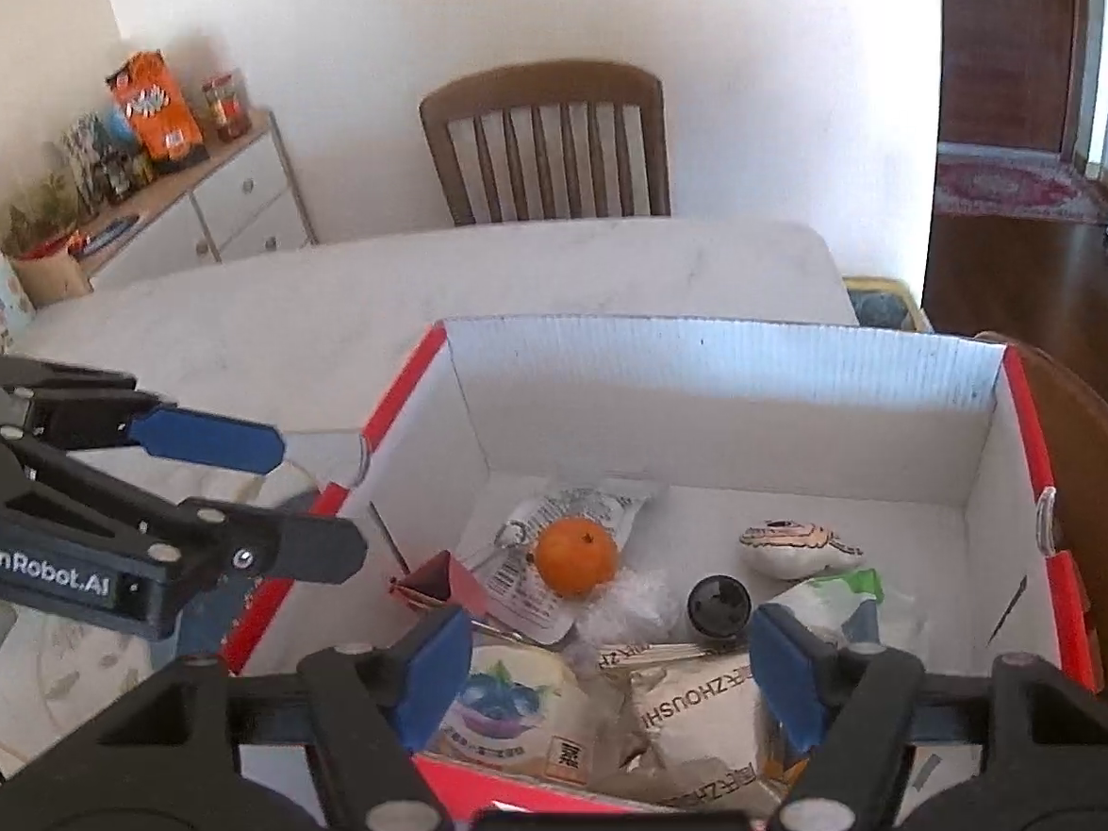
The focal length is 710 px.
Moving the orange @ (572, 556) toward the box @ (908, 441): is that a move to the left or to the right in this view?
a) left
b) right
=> b
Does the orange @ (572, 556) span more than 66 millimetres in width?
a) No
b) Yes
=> a
